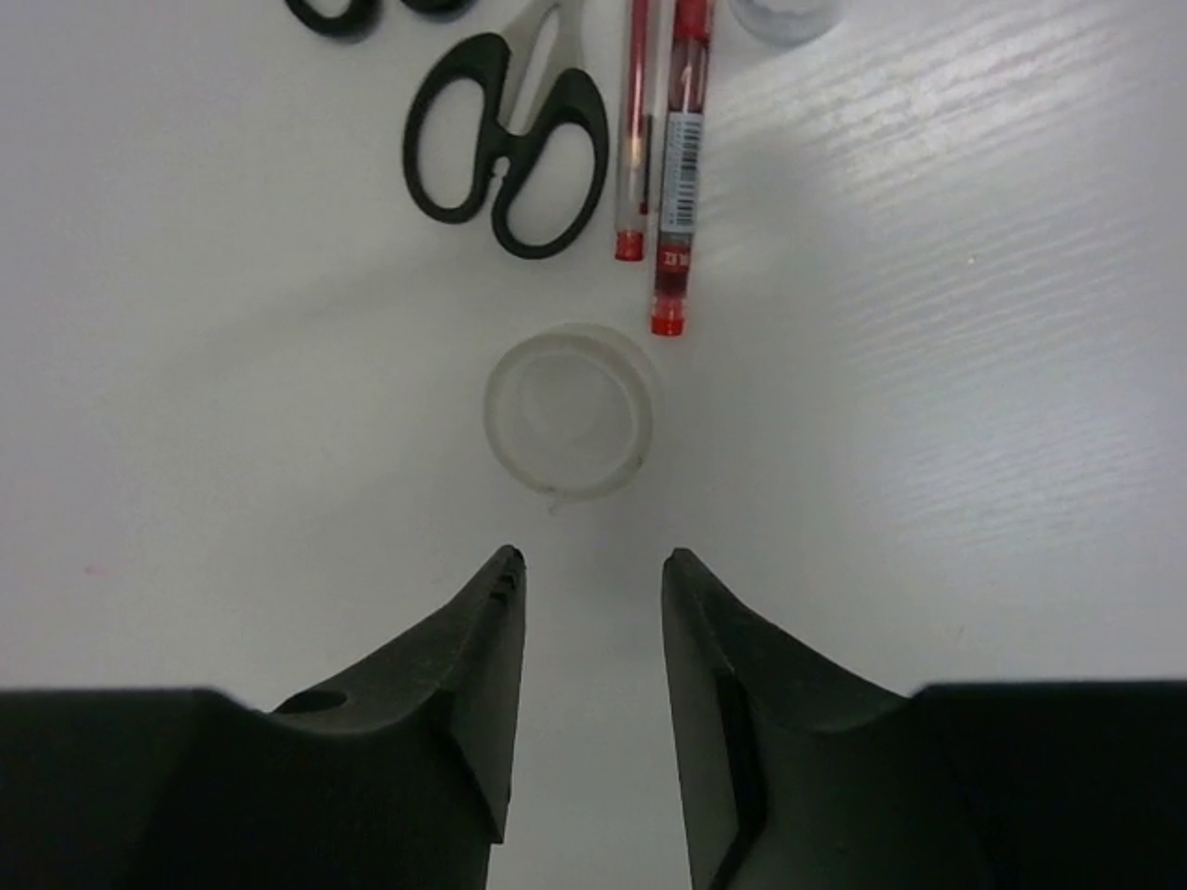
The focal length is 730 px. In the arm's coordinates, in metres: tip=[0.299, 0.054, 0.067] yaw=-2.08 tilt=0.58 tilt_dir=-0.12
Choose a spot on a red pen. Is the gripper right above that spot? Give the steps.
Red pen: pixel (674, 264)
Going straight down, the gripper lands at: (657, 447)
Gap right in the picture: about 0.005 m
Gap up in the picture: about 0.054 m
Picture right, in the arm's axes = (cos(yaw), sin(yaw)) = (cos(-2.08), sin(-2.08)) = (-0.487, -0.873)
Picture up, in the arm's axes = (-sin(yaw), cos(yaw)) = (0.873, -0.487)
Move = gap right * picture right + gap up * picture up = 0.005 * (-0.487, -0.873) + 0.054 * (0.873, -0.487) = (0.045, -0.031) m
New position = tip + move = (0.299, 0.054) + (0.045, -0.031) = (0.344, 0.023) m
Distance to move = sqrt(0.045^2 + (-0.031)^2) = 0.055 m
Lined up (within 0.02 m)? 0.055 >= 0.02, so no
